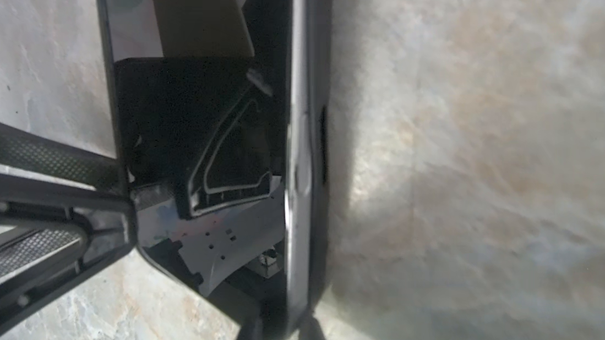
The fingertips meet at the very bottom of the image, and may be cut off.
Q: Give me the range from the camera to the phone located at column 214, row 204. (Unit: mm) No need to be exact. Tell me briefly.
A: Approximately 100 millimeters.
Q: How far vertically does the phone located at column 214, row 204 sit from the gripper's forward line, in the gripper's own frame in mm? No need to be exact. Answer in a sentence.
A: That's 25 millimeters up, gripper frame.
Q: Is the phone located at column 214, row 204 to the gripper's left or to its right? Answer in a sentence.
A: I'm going with left.
